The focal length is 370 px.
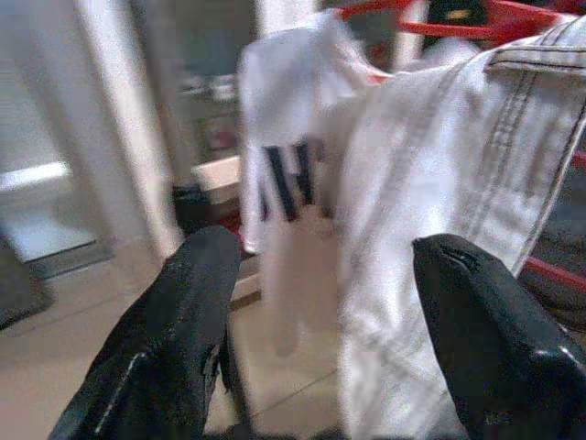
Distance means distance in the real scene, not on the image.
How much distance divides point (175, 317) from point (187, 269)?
1.3 centimetres

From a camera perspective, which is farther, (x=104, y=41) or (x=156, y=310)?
(x=104, y=41)

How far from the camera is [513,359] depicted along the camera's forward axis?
0.202 feet

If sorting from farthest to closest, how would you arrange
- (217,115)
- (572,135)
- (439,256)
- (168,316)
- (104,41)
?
(217,115) → (104,41) → (572,135) → (439,256) → (168,316)

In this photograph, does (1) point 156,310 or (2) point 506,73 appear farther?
(2) point 506,73

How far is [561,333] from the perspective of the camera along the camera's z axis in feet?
0.204

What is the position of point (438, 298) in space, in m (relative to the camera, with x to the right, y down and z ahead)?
(0.033, 0.018, 0.086)

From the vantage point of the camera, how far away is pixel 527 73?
0.172m

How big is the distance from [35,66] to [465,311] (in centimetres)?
107.4

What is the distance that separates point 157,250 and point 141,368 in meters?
0.850

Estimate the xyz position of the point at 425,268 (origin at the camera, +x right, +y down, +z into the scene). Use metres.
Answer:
(0.033, 0.012, 0.095)

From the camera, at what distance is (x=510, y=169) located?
18.2cm

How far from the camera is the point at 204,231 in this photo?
92mm

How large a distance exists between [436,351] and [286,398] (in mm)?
854

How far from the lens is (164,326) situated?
6.2cm

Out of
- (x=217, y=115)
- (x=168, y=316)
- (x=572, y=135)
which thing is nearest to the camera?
(x=168, y=316)

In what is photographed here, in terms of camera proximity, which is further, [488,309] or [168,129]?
[168,129]

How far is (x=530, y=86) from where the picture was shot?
0.172 m

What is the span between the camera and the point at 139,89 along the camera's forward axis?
2.142ft

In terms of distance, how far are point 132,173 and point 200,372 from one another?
2.503 feet

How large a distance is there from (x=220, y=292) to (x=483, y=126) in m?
0.165

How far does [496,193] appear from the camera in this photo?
18.6 centimetres

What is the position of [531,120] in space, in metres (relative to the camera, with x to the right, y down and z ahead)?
(0.110, -0.046, 0.174)
